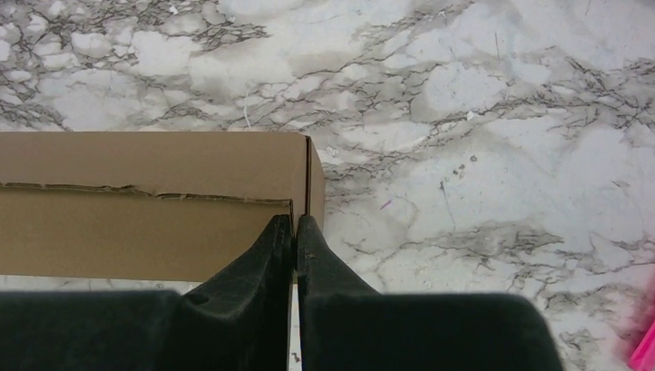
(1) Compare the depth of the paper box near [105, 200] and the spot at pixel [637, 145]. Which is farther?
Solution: spot at pixel [637, 145]
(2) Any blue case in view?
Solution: No.
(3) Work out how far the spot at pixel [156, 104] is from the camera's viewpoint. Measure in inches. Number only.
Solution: 13.7
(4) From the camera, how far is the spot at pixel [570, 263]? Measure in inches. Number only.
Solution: 13.4
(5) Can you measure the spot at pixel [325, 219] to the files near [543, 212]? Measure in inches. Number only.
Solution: Not in the image.
